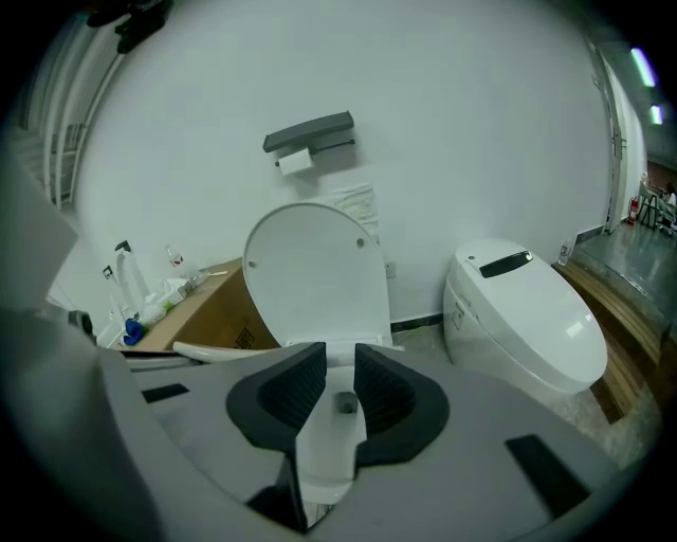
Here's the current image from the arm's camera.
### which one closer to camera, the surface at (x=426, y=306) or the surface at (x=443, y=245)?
the surface at (x=443, y=245)

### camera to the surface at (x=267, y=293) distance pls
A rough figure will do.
about 404 mm

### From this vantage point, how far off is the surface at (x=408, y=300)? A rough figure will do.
about 790 mm

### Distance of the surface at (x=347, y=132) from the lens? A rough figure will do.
about 449 mm

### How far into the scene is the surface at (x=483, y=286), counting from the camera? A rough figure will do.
about 393 mm

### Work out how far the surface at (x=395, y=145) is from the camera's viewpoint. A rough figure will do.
about 460 mm

